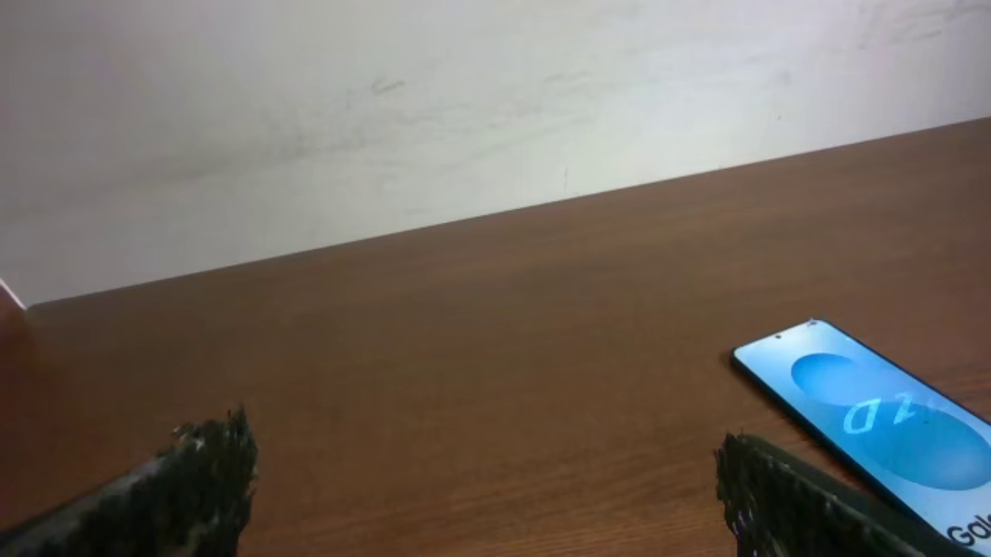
my fingertips and the phone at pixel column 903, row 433: how far apart?
A: 10.1 centimeters B: 16.7 centimeters C: 27.7 centimeters
C
